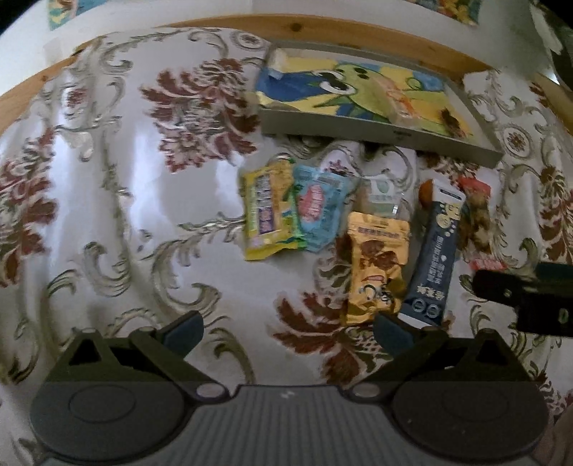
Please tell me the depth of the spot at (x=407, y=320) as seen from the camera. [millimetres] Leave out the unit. 214
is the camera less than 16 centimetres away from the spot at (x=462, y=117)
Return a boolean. False
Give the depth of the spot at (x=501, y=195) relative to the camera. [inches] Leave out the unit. 12.0
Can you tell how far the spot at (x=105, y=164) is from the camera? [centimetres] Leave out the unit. 22.0
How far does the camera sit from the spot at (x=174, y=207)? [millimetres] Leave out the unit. 237
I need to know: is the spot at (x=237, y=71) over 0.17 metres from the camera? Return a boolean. True
